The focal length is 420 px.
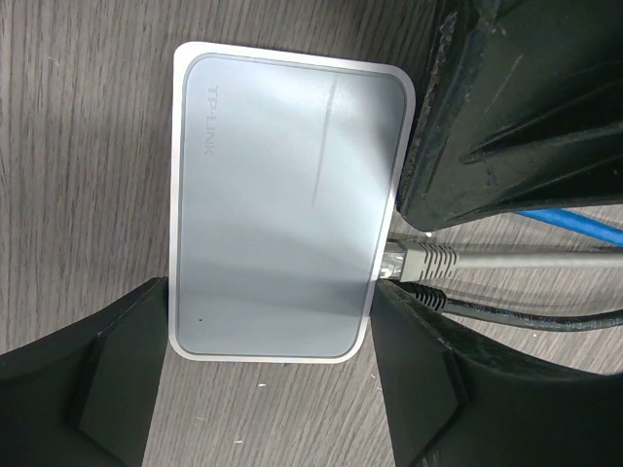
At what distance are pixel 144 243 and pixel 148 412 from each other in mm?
59

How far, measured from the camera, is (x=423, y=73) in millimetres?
144

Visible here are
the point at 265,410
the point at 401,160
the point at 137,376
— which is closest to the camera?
the point at 137,376

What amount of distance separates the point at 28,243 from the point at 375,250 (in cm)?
12.1

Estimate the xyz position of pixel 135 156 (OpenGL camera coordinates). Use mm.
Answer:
(-59, 26, -137)

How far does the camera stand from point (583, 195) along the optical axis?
105 mm

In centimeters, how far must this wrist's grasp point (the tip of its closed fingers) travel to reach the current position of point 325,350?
3.2

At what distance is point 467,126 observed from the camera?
0.099 m

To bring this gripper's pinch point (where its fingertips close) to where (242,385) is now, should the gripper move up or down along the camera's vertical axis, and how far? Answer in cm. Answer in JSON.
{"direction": "down", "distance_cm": 4.8}

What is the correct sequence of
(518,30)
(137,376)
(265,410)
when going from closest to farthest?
(518,30), (137,376), (265,410)

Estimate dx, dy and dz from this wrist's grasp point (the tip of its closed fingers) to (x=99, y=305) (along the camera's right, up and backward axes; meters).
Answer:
(-0.065, -0.009, -0.006)

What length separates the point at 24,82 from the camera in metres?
0.122

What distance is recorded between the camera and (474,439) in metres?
0.071

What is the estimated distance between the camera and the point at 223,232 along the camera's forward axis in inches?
5.05

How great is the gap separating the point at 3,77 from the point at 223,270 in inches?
3.55

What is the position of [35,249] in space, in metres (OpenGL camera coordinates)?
(-0.099, -0.006, -0.142)

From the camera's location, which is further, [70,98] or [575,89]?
[70,98]

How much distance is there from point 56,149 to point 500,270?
175 millimetres

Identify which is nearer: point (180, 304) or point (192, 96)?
point (192, 96)

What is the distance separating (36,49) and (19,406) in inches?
4.32

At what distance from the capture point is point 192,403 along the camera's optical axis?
0.180m

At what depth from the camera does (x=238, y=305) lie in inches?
5.48

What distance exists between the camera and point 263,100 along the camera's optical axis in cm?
11.6

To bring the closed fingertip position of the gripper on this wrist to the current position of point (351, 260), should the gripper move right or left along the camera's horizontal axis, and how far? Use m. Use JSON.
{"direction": "right", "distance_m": 0.029}

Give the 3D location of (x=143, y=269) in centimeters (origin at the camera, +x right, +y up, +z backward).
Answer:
(-6.3, -1.3, -15.2)
